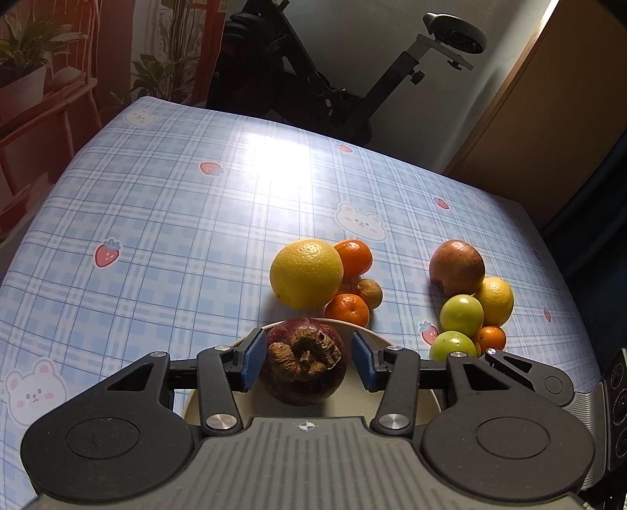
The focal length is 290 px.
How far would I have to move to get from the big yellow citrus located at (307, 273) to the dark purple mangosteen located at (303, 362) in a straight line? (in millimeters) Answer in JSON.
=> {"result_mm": 81}
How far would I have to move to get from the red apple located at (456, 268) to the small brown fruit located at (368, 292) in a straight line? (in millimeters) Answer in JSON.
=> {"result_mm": 108}
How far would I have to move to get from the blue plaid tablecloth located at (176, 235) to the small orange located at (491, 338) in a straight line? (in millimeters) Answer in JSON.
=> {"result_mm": 332}
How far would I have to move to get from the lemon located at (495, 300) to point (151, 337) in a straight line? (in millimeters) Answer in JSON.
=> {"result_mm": 331}
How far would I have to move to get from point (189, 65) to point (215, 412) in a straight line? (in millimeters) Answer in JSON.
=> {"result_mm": 1019}
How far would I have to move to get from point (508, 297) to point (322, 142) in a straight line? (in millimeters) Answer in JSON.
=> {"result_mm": 341}
